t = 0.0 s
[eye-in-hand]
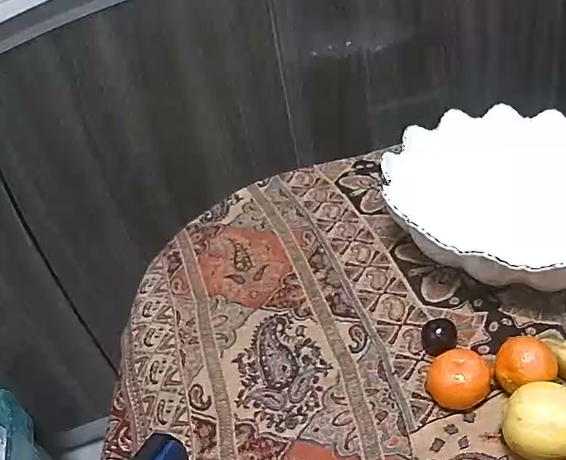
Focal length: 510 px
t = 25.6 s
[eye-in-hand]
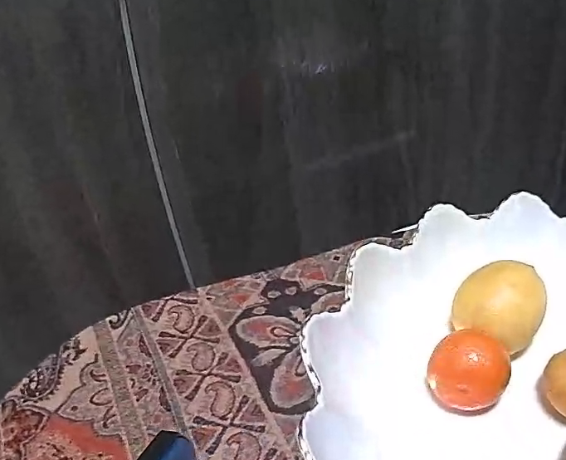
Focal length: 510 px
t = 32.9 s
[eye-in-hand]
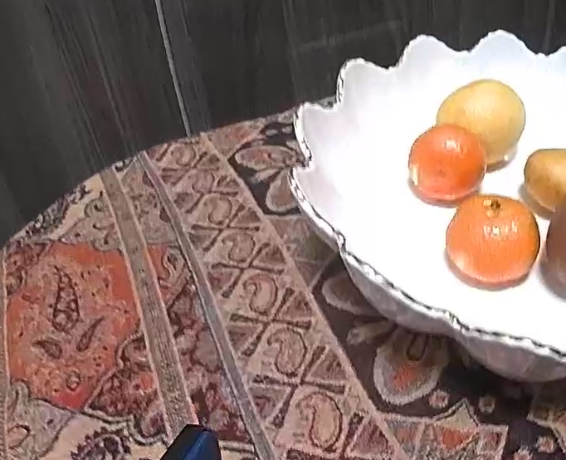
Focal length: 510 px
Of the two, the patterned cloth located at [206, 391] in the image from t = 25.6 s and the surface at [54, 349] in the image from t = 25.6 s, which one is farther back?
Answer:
surface at [54, 349] in the image from t = 25.6 s
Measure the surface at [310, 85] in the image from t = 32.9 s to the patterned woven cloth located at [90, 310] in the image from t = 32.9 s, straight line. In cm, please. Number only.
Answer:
31.6
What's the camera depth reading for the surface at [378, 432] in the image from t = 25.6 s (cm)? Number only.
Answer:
23.9
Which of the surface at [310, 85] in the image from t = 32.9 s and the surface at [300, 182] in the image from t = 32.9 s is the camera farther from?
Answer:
surface at [310, 85] in the image from t = 32.9 s
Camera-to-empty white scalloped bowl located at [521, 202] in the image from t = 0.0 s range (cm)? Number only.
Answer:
50.1
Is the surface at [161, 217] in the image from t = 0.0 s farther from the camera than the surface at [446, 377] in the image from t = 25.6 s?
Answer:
Yes
